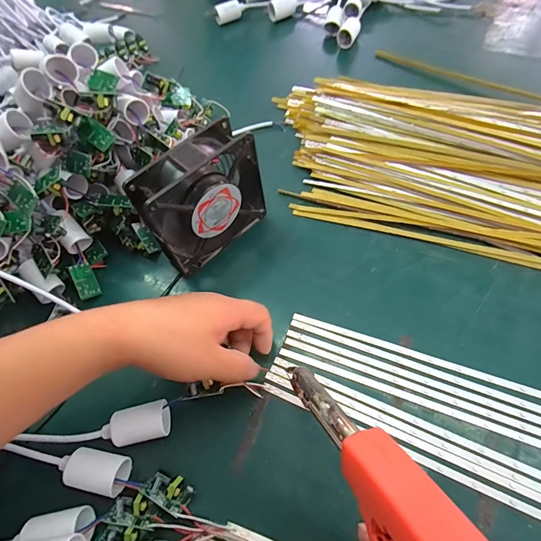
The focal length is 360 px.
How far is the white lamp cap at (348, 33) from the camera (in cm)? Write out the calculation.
Endpoints: (358, 18), (340, 48)
Actual size ≈ 5.7 cm
Size in pixels = sqrt((358 - 340)^2 + (48 - 18)^2) = 35 px
Depth = focal length * actual size / size in pixels = 360 * 5.7 / 35 = 58.6 cm
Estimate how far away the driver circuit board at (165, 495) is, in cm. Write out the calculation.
Endpoints: (150, 478), (189, 503)
Actual size ≈ 3.7 cm
Size in pixels = sqrt((189 - 150)^2 + (503 - 478)^2) = 46 px
Depth = focal length * actual size / size in pixels = 360 * 3.7 / 46 = 29.0 cm
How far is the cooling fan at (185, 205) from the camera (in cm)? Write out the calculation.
Endpoints: (138, 215), (254, 136)
Actual size ≈ 14.0 cm
Size in pixels = sqrt((254 - 138)^2 + (215 - 136)^2) = 140 px
Depth = focal length * actual size / size in pixels = 360 * 14.0 / 140 = 36.0 cm
